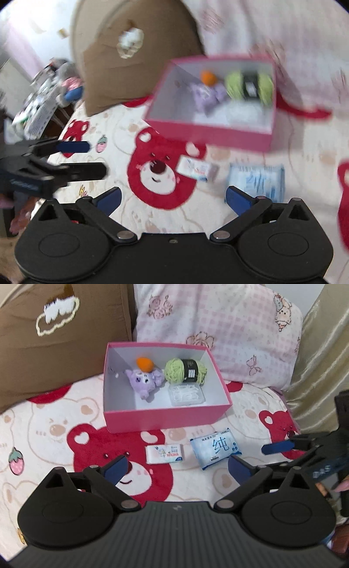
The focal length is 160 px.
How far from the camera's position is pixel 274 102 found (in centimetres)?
24.7

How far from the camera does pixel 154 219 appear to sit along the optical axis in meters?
0.369

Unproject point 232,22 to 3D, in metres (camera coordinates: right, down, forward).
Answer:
(0.143, -0.310, 0.281)

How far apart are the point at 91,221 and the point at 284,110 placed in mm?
432

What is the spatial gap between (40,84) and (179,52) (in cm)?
151.3

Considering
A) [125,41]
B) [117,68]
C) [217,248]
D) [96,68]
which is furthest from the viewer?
[96,68]

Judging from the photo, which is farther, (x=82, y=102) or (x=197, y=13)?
(x=82, y=102)

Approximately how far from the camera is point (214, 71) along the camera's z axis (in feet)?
1.304

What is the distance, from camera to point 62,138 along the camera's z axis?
78.3cm

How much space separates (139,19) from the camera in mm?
377

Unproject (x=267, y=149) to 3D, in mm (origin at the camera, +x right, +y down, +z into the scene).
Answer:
(191, -3, 290)

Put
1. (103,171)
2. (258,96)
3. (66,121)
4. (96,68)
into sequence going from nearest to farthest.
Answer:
(103,171), (258,96), (96,68), (66,121)

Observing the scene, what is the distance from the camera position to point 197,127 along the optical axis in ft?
1.027

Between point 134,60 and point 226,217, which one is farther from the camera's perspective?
point 134,60

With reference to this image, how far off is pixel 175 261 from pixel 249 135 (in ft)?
0.865

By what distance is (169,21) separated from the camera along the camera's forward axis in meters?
0.357

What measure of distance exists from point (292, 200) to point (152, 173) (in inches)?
14.99

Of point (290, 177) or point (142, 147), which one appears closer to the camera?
point (290, 177)

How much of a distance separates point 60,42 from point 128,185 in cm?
121.7

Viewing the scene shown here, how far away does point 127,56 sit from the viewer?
495 millimetres

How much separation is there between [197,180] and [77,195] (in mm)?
471

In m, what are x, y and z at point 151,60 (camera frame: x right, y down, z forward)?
(-0.069, -0.289, 0.461)

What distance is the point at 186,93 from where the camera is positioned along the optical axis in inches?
19.48
